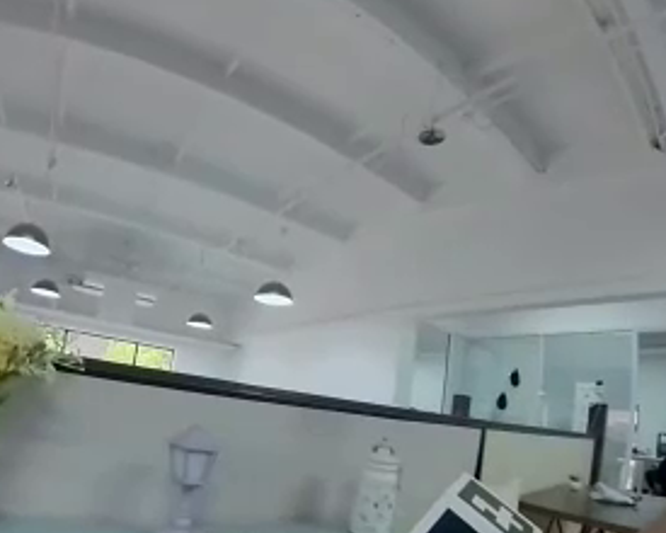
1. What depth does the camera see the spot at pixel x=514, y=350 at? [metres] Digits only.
5.14
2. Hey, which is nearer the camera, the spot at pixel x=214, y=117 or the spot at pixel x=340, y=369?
spot at pixel x=214, y=117
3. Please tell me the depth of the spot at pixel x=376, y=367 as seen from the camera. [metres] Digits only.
4.75
